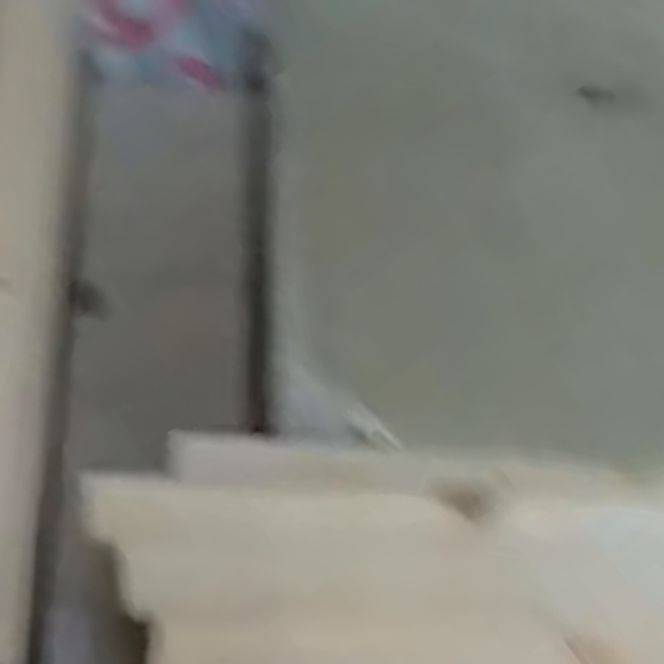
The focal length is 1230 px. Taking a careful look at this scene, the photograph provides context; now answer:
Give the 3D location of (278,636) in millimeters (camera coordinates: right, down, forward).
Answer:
(-20, 114, 471)

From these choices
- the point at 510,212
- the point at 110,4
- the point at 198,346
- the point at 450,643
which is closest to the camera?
the point at 450,643

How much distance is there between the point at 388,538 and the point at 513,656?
0.212ft

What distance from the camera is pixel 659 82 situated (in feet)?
2.383

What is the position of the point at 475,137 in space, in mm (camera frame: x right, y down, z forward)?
(79, -109, 690)

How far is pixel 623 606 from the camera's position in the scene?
0.498 m

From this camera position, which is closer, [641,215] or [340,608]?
[340,608]

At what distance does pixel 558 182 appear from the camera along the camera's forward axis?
27.71 inches

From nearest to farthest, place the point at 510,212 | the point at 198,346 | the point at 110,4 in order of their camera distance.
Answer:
the point at 510,212
the point at 198,346
the point at 110,4

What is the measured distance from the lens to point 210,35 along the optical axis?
1.132 metres

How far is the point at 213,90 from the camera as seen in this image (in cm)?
112.0

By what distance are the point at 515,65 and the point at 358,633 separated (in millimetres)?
354

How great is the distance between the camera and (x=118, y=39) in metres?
1.111

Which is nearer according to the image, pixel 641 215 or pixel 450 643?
pixel 450 643

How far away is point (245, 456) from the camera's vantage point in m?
0.523

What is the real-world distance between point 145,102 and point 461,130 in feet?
1.610

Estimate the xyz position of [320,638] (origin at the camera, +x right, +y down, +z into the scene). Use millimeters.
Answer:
(-5, 115, 474)

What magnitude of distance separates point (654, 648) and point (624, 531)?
0.049m

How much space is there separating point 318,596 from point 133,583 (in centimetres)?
7.1

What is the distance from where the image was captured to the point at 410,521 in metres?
0.508

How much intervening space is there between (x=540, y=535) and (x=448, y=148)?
0.837 feet

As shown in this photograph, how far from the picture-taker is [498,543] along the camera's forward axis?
1.659ft
